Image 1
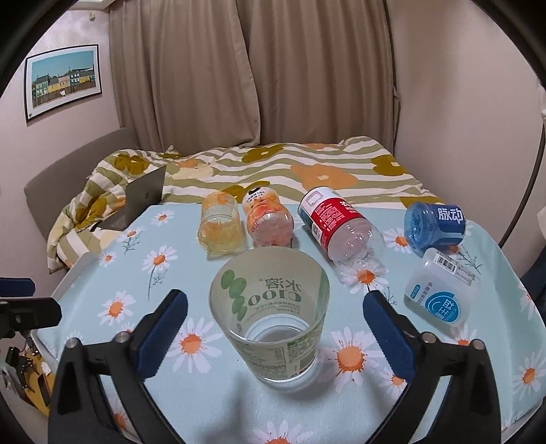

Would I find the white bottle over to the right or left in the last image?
Right
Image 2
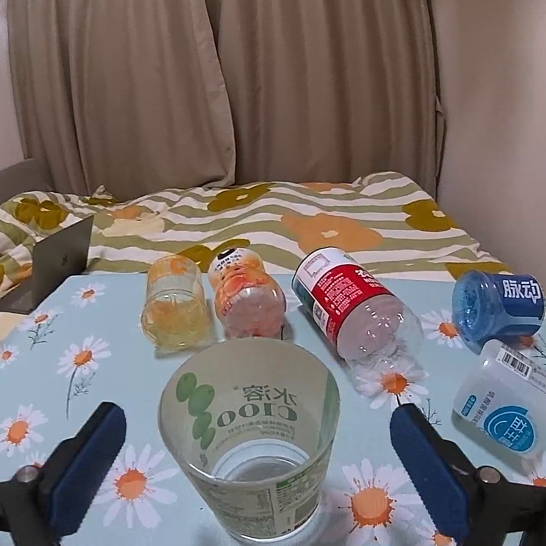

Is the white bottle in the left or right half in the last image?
Right
